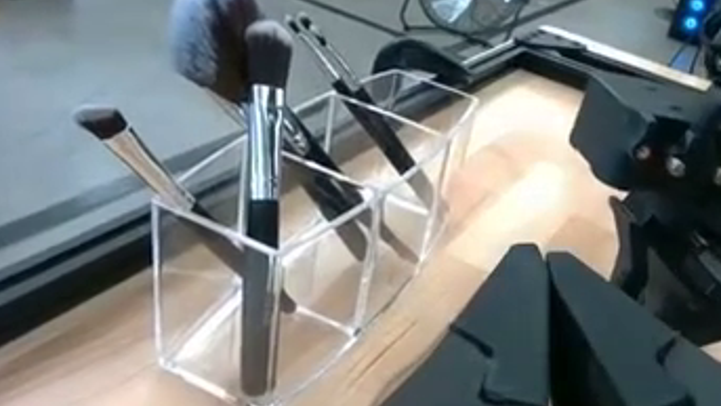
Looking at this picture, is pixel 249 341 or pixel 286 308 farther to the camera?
pixel 286 308

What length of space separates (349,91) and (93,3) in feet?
9.41

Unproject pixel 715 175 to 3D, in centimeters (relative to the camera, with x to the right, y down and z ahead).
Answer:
(13.1, -1.0, 23.2)

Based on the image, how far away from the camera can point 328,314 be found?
325 mm

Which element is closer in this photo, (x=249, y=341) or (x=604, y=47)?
(x=249, y=341)

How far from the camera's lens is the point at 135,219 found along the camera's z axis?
1.116 ft

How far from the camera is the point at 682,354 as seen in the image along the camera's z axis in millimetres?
67

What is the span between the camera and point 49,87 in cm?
228.3

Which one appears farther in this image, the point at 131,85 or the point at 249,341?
the point at 131,85

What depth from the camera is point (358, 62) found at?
2.73m

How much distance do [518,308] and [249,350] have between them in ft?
0.67

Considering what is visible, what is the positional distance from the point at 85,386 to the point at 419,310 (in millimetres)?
141

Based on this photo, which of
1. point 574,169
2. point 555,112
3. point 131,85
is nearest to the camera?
point 574,169

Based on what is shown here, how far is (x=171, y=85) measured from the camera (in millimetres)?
2404

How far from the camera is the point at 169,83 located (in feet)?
7.93

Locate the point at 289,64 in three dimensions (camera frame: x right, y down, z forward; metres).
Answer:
(-0.028, -0.056, 0.282)

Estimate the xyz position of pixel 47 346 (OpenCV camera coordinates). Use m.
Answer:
(-0.120, 0.055, 0.298)

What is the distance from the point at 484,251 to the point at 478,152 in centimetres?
12.1

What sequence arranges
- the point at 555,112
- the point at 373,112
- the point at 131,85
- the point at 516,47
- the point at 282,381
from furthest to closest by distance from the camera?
1. the point at 131,85
2. the point at 516,47
3. the point at 555,112
4. the point at 373,112
5. the point at 282,381

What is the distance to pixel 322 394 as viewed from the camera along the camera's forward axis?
0.943ft

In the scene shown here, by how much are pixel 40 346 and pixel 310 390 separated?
0.347 ft

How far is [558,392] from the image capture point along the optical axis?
8.6 cm

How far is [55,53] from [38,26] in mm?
260
